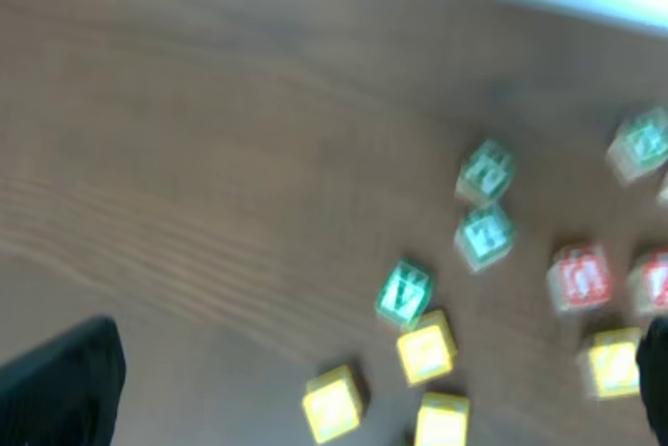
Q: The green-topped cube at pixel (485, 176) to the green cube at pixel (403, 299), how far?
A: roughly 10.7 centimeters
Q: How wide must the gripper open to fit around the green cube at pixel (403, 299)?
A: roughly 3.2 centimeters
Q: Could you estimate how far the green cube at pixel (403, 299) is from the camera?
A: roughly 37.1 centimeters
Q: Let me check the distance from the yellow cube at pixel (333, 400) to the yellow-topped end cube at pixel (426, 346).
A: roughly 7.0 centimeters
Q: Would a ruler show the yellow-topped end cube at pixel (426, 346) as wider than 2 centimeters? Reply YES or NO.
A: YES
